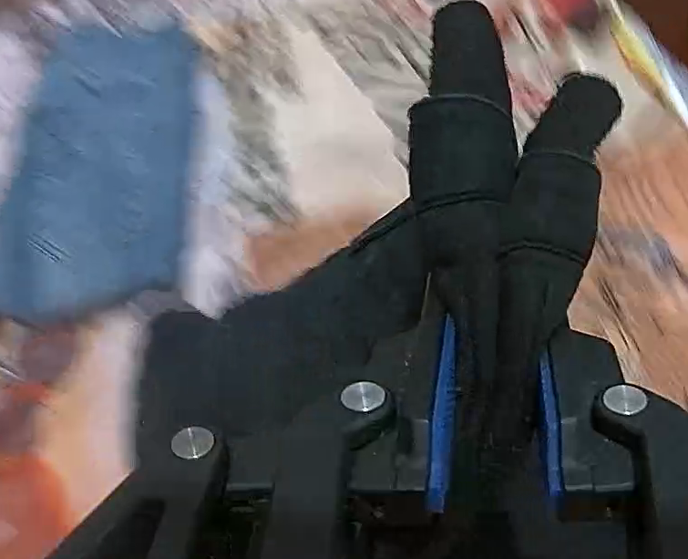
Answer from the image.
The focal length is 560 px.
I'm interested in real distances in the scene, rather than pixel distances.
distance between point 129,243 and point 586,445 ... 0.380 m
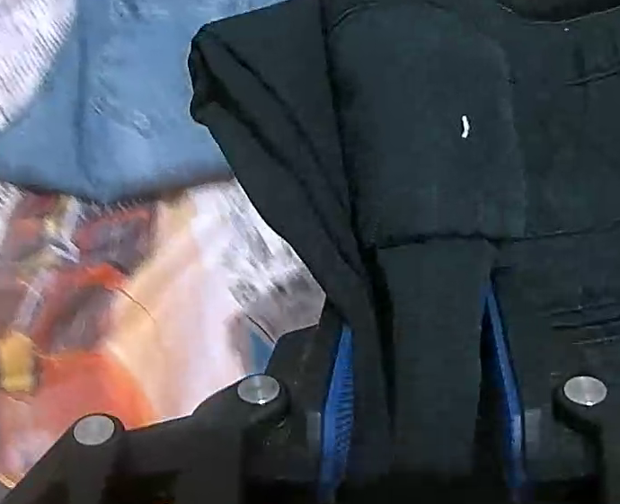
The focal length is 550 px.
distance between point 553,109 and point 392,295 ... 0.068 m
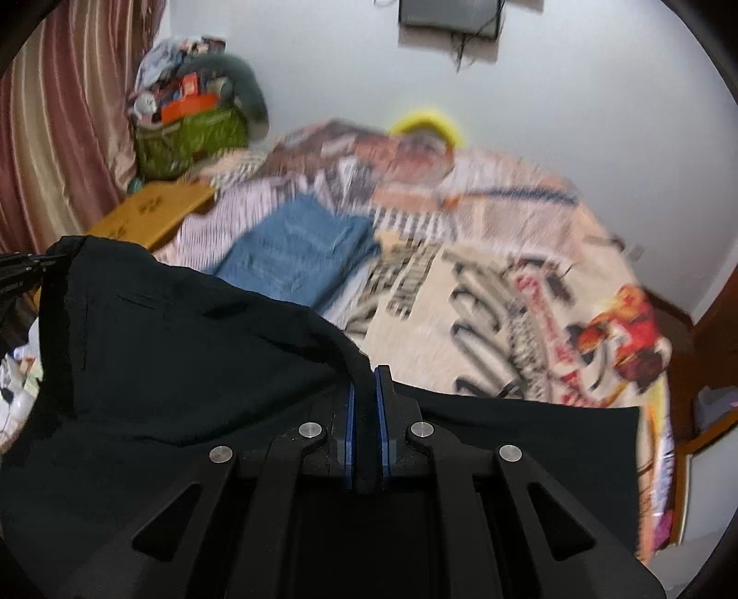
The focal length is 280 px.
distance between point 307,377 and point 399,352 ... 0.117 m
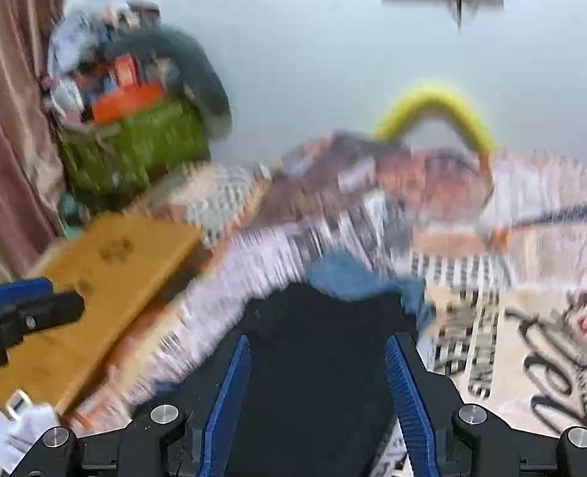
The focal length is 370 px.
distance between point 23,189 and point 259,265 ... 1.360 m
